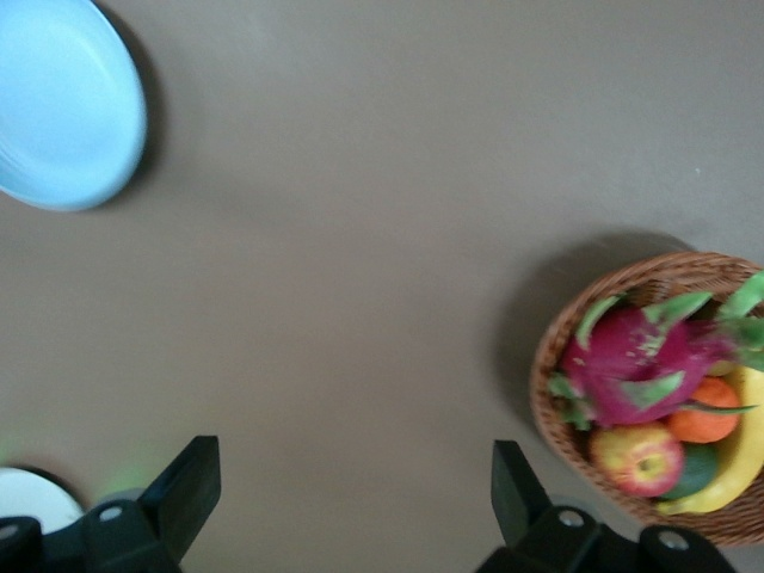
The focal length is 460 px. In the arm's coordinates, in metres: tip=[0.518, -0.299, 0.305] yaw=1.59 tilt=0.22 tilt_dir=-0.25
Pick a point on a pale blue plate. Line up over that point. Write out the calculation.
Pale blue plate: at (73, 104)
Going straight down, the gripper lands at: (393, 262)
Offset right in the picture: about -0.294 m
Offset up in the picture: about 0.154 m
Picture right, in the arm's axes = (cos(yaw), sin(yaw)) = (cos(1.59), sin(1.59)) = (-0.019, 1.000)
Picture up, in the arm's axes = (-sin(yaw), cos(yaw)) = (-1.000, -0.019)
Move = offset right * picture right + offset up * picture up = -0.294 * (-0.019, 1.000) + 0.154 * (-1.000, -0.019) = (-0.148, -0.297) m
Goal = tip + move = (0.518, -0.299) + (-0.148, -0.297) = (0.370, -0.596) m
Length of the move = sqrt((-0.148)^2 + (-0.297)^2) = 0.332 m
Lined up before moving (within 0.02 m)? 0.332 >= 0.02, so no
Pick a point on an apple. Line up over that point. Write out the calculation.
Apple: at (640, 456)
Going straight down, the gripper lands at: (393, 262)
Offset right in the picture: about 0.217 m
Offset up in the picture: about -0.148 m
Picture right, in the arm's axes = (cos(yaw), sin(yaw)) = (cos(1.59), sin(1.59)) = (-0.019, 1.000)
Picture up, in the arm's axes = (-sin(yaw), cos(yaw)) = (-1.000, -0.019)
Move = offset right * picture right + offset up * picture up = 0.217 * (-0.019, 1.000) + (-0.148) * (-1.000, -0.019) = (0.144, 0.220) m
Goal = tip + move = (0.518, -0.299) + (0.144, 0.220) = (0.662, -0.079) m
Length of the move = sqrt(0.144^2 + 0.220^2) = 0.263 m
Lined up before moving (within 0.02 m)? 0.263 >= 0.02, so no
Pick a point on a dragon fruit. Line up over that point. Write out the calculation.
Dragon fruit: at (635, 363)
Going straight down, the gripper lands at: (393, 262)
Offset right in the picture: about 0.196 m
Offset up in the picture: about -0.056 m
Picture right, in the arm's axes = (cos(yaw), sin(yaw)) = (cos(1.59), sin(1.59)) = (-0.019, 1.000)
Picture up, in the arm's axes = (-sin(yaw), cos(yaw)) = (-1.000, -0.019)
Move = offset right * picture right + offset up * picture up = 0.196 * (-0.019, 1.000) + (-0.056) * (-1.000, -0.019) = (0.052, 0.197) m
Goal = tip + move = (0.518, -0.299) + (0.052, 0.197) = (0.570, -0.102) m
Length of the move = sqrt(0.052^2 + 0.197^2) = 0.204 m
Lined up before moving (within 0.02 m)? 0.204 >= 0.02, so no
